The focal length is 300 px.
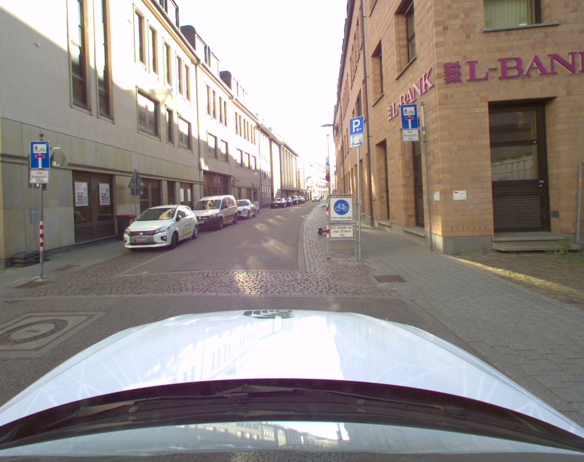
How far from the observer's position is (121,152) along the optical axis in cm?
1226

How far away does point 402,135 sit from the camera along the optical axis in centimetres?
783

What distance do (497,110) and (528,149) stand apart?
49.6 inches

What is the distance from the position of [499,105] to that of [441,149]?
1939mm

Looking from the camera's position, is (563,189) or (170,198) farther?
(170,198)

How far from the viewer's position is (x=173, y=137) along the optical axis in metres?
17.5

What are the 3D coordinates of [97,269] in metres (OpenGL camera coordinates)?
(-5.04, -0.97, -7.44)

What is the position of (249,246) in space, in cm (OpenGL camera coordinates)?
(-139, -47, -953)

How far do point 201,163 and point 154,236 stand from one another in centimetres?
1415

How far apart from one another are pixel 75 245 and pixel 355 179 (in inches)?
690

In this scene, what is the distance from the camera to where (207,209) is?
51.3 ft

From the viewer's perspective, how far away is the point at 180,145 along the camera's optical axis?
1872 cm

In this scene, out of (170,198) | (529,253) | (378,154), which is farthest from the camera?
(170,198)

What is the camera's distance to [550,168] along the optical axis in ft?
25.4

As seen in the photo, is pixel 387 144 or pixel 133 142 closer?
pixel 387 144

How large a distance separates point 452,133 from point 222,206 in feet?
38.1

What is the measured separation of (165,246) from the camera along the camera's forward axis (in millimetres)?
9755

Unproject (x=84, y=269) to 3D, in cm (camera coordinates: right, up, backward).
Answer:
(-545, -99, -755)

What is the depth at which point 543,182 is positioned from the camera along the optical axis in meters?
7.87

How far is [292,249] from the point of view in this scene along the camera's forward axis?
8.92 m

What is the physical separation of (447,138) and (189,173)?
1686 cm

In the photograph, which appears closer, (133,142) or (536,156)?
(536,156)

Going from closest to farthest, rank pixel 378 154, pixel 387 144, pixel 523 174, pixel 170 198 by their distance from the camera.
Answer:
pixel 523 174 < pixel 387 144 < pixel 378 154 < pixel 170 198
